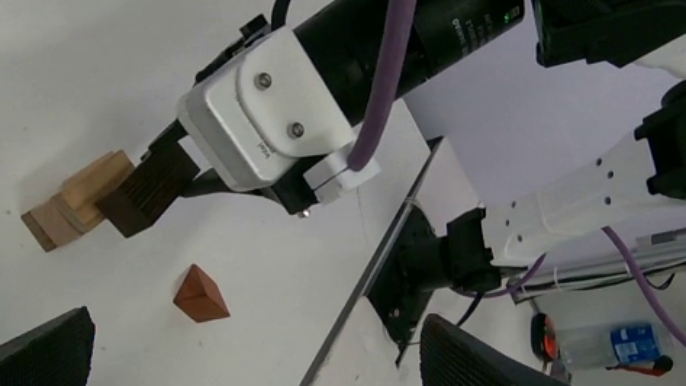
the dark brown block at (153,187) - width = 29 mm
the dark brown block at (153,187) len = 64 mm
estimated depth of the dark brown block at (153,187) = 337 mm
